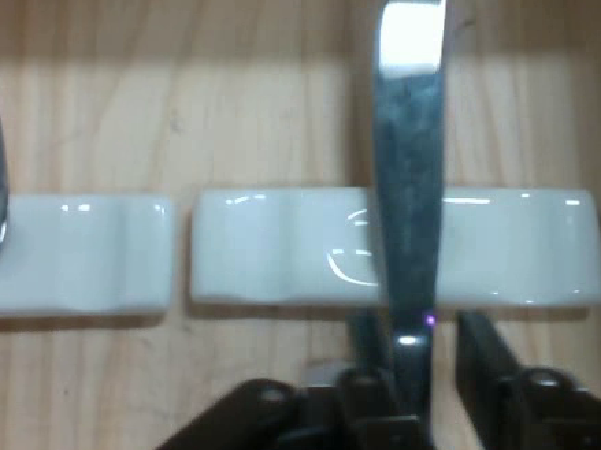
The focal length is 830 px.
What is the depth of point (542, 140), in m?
0.249
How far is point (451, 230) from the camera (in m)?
0.231
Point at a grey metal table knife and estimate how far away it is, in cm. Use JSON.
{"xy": [408, 71], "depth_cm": 23.6}
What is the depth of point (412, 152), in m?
0.230
